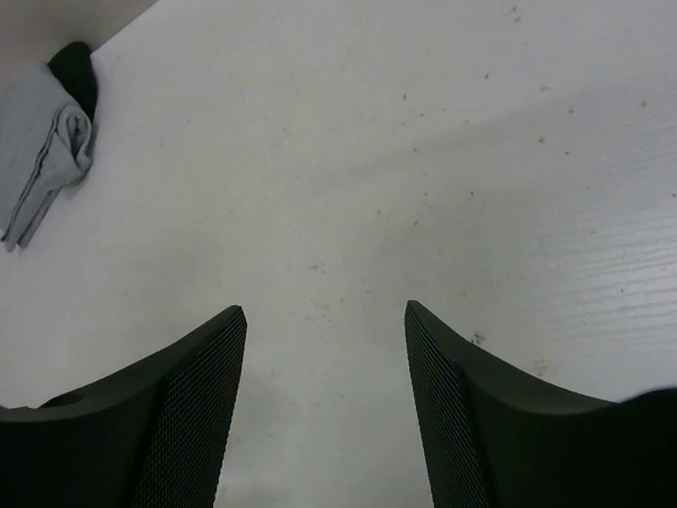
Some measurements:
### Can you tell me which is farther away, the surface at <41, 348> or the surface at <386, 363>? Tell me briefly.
It's the surface at <41, 348>.

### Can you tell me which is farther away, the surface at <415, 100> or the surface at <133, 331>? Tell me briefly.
It's the surface at <133, 331>.

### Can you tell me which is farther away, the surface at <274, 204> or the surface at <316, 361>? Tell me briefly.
It's the surface at <274, 204>.

